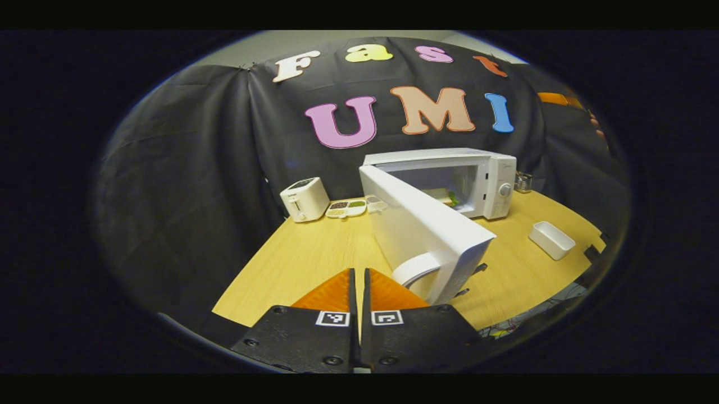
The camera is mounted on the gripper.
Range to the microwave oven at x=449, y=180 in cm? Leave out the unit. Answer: 56.6
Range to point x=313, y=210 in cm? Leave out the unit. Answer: 66.0
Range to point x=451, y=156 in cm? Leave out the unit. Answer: 38.7
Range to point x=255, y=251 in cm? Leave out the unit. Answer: 72.6
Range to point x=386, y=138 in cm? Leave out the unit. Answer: 70.6
